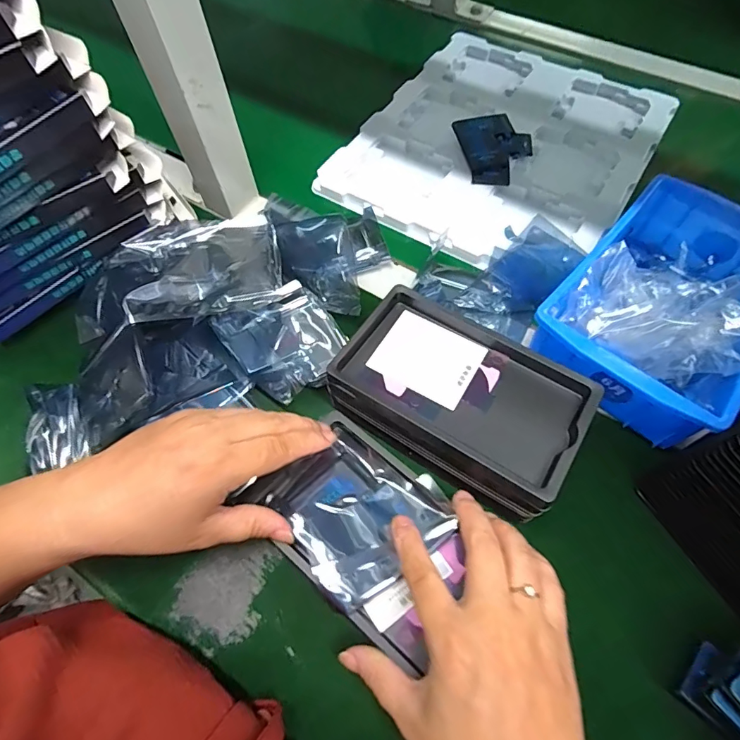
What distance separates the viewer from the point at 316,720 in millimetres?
258

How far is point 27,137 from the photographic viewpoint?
0.282 meters

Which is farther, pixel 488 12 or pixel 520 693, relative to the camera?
pixel 488 12

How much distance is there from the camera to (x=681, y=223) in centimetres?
38.7

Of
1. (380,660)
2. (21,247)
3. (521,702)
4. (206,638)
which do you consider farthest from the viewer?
(21,247)

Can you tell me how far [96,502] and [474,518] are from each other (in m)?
0.201

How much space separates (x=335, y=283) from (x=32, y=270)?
24.0cm

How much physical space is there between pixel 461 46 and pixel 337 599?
0.648 metres

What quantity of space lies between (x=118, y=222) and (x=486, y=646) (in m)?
0.405

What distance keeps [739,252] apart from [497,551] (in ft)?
1.086

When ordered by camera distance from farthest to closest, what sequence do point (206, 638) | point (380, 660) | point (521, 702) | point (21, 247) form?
1. point (21, 247)
2. point (206, 638)
3. point (380, 660)
4. point (521, 702)

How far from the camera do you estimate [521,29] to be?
612 millimetres

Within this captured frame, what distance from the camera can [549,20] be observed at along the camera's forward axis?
2.032ft

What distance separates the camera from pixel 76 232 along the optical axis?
364 millimetres

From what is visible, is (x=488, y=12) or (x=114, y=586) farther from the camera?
(x=488, y=12)

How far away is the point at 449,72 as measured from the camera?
547 mm

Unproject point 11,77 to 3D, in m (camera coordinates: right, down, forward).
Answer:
(-0.210, -0.171, 0.265)

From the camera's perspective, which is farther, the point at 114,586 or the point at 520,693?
the point at 114,586

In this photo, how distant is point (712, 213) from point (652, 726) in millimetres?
370

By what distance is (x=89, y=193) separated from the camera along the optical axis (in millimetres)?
341

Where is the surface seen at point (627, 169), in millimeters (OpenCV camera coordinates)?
(261, -203, 457)

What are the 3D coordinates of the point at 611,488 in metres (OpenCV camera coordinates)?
(0.173, 0.085, 0.323)

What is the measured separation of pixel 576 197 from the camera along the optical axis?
445 millimetres
